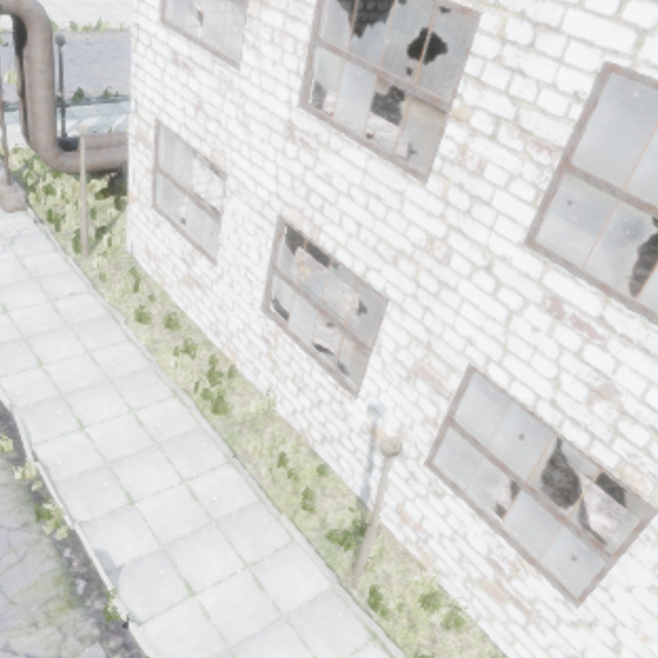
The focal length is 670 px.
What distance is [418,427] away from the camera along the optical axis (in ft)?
34.8

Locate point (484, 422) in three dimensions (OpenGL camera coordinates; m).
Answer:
(3.09, -1.97, -14.11)

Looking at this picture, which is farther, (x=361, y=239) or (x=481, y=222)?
(x=361, y=239)

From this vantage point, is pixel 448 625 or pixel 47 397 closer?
pixel 448 625

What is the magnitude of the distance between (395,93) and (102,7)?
26.0 m

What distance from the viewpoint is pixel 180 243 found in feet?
49.1

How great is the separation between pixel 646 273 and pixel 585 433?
382cm

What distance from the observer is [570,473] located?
13.4m

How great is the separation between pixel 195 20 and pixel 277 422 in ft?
29.0

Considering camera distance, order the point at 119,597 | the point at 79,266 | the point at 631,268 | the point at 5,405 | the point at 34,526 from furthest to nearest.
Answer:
the point at 79,266 > the point at 5,405 > the point at 631,268 > the point at 34,526 > the point at 119,597

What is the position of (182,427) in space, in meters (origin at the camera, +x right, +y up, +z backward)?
(-2.87, -1.92, -12.69)

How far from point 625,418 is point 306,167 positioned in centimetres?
605

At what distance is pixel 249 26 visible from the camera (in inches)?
445

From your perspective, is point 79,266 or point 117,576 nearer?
point 117,576

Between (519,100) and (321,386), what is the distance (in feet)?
19.8

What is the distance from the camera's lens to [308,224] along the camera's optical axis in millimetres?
11415

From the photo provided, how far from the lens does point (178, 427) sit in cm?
1266

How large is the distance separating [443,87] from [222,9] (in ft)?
18.7

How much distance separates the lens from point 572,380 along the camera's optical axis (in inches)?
331

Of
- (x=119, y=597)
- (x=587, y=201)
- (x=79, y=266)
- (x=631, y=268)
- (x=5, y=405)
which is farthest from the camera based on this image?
(x=79, y=266)

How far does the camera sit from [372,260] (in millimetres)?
10487

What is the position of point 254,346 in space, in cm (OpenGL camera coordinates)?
(-159, -40, -1369)

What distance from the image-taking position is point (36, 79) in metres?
16.3
